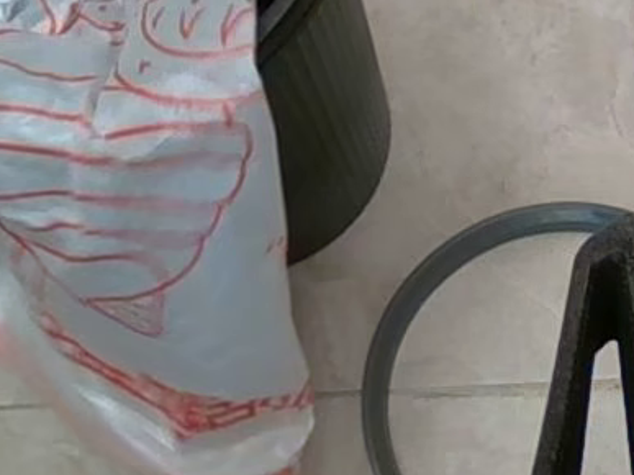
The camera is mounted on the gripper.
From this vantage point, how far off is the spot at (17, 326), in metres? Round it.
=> About 0.61 m
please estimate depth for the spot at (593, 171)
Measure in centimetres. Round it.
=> About 69 cm
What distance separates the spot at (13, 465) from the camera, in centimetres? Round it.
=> About 72 cm
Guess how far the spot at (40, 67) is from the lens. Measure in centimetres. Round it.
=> About 49 cm
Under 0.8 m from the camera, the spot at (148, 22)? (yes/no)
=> Yes
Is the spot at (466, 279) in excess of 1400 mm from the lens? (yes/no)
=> No
